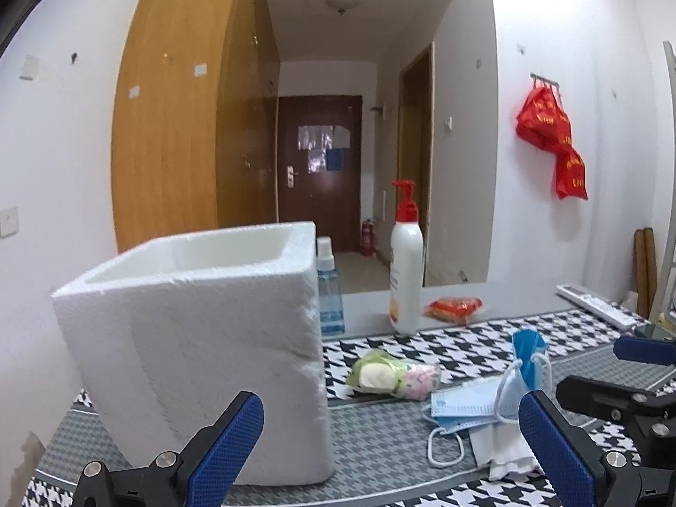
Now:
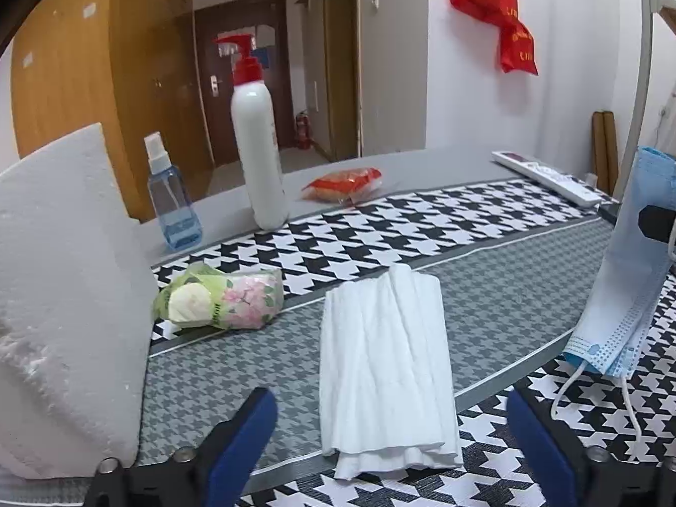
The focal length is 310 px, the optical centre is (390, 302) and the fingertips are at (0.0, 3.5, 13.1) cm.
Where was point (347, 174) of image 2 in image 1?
[460, 301]
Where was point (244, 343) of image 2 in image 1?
[412, 408]
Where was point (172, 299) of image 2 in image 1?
[363, 370]
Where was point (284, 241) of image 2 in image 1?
[421, 346]
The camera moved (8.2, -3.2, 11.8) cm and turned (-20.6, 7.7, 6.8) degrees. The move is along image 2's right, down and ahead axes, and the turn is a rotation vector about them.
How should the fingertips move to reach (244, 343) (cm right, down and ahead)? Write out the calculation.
Match in image 1: (412, 408)
Lens distortion: too large to triangulate
Depth by eye ≈ 18.3 cm
Right of the camera ≈ -9.4 cm
Down from the camera ≈ 2.6 cm
Offset = (right, down, depth) - fingertips = (-9.4, 2.6, 18.3) - (0.0, 3.5, 13.1) = (-9.4, -0.9, 5.2) cm
Would closing now pinch that exact spot? no
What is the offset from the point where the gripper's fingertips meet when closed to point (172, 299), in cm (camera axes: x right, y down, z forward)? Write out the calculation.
Match in image 1: (363, 370)
Lens distortion: too large to triangulate
Depth by eye ≈ 16.7 cm
Right of the camera ≈ -14.3 cm
Down from the camera ≈ -0.2 cm
Offset = (right, down, depth) - fingertips = (-14.3, -0.2, 16.7) - (0.0, 3.5, 13.1) = (-14.3, -3.7, 3.6) cm
Would closing now pinch that exact spot? no
